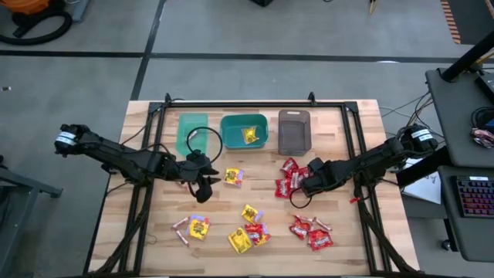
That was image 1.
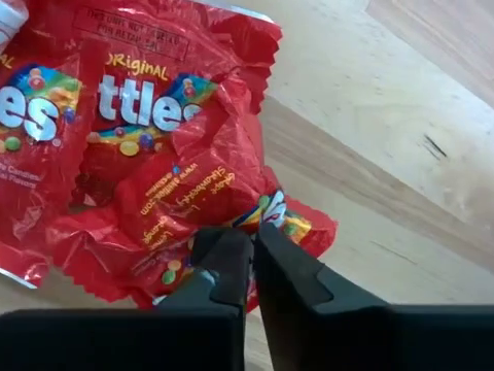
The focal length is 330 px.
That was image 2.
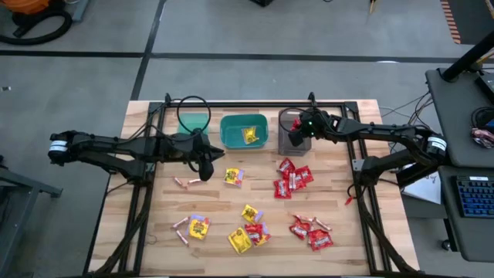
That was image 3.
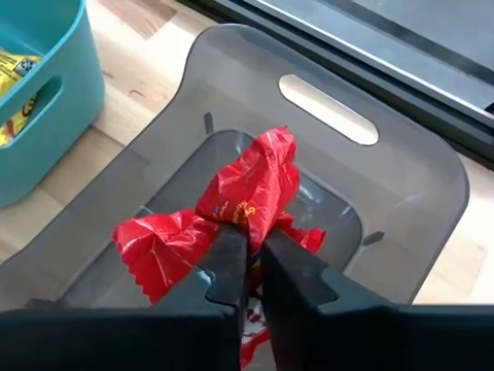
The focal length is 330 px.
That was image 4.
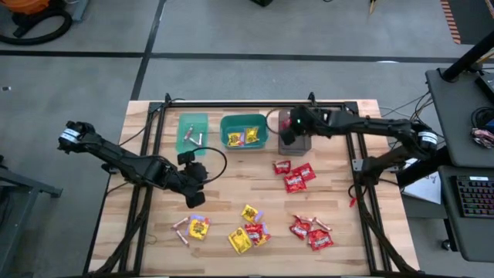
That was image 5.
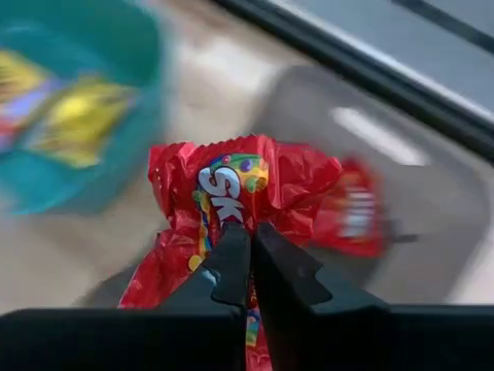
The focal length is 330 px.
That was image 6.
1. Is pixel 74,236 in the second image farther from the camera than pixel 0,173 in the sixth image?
no
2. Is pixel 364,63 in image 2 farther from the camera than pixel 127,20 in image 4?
no
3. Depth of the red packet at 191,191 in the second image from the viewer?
roughly 98 mm
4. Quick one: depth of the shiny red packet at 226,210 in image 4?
roughly 104 mm
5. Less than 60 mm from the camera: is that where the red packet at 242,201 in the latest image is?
no
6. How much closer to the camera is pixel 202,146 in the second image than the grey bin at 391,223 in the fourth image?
91 mm
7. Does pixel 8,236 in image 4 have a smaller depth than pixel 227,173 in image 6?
no
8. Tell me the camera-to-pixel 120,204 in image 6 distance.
roughly 246 mm
